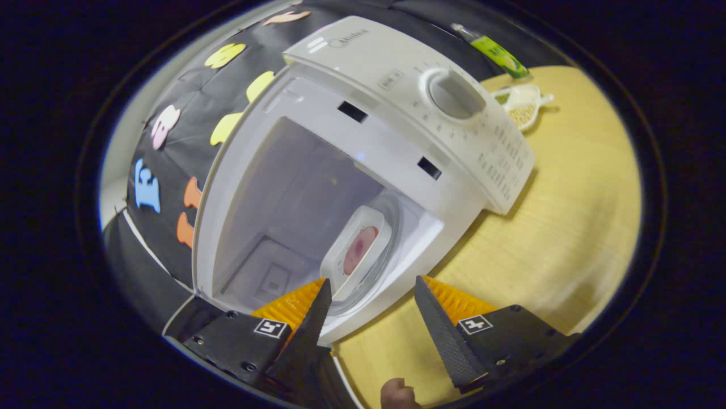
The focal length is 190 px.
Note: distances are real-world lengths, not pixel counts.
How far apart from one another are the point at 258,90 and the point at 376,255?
639 mm

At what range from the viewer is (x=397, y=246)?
0.233 m

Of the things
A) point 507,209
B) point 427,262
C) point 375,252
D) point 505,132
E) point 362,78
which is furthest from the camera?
point 375,252

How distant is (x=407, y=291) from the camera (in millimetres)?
197

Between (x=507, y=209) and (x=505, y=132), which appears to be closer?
(x=505, y=132)

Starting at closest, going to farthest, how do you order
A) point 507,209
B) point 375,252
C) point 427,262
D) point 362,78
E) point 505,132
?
point 362,78, point 505,132, point 507,209, point 427,262, point 375,252

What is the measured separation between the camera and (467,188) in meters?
0.153

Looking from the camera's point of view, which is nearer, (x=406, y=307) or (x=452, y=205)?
(x=452, y=205)

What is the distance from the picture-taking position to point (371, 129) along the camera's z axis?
122 millimetres

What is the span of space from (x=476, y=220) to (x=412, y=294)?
13.2 centimetres

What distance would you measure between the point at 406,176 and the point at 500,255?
127 mm

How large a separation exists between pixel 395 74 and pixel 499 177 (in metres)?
0.124

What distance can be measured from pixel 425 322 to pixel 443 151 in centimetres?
13.6

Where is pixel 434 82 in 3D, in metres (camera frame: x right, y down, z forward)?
(0.047, -0.097, 0.087)

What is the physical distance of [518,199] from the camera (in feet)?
0.485

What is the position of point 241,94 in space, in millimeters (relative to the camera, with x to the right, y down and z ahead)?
(-423, -445, 385)

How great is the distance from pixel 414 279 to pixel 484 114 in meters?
0.204

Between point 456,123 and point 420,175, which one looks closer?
point 456,123

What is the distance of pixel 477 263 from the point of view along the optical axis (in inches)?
6.04

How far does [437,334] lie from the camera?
0.238 feet

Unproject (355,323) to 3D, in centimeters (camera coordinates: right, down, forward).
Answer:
(-1.3, 18.6, 21.1)

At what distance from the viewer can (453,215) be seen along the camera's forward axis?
0.538ft

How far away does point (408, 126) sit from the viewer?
0.107 m
